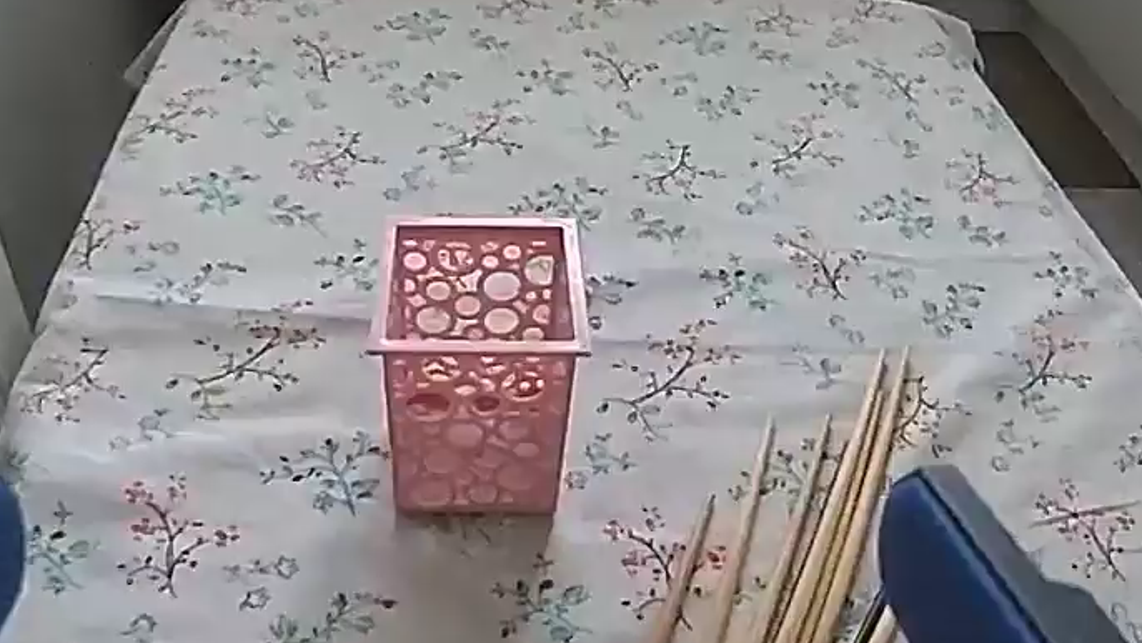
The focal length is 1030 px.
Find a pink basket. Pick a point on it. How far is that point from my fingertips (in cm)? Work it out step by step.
Where the fingertips would meet: at (445, 454), depth ≈ 13.1 cm
Pink basket: at (478, 420), depth ≈ 37.2 cm
Ahead = object depth - fingertip depth = 37.2 - 13.1 = 24.1 cm
Right of the fingertips ≈ 1.2 cm
Down from the fingertips ≈ 5.1 cm
Total distance = √(ahead² + right² + down²) = √(24.1² + 1.2² + 5.1²) = 24.7 cm
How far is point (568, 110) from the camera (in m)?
0.64
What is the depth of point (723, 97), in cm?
65.8
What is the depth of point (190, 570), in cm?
37.9
